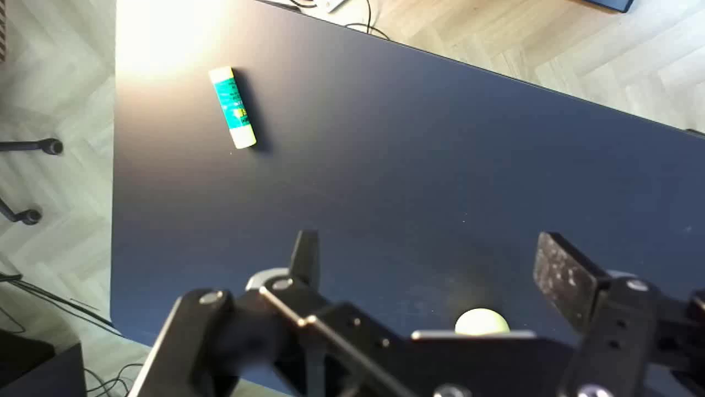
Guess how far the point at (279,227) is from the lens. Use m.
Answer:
0.686 m
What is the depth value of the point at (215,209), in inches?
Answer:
27.3 in
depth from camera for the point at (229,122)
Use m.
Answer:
0.589 m
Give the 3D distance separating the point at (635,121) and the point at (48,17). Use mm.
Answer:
1828 mm
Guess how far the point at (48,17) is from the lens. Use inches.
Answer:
57.4 in
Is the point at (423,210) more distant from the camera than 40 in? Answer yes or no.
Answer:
no
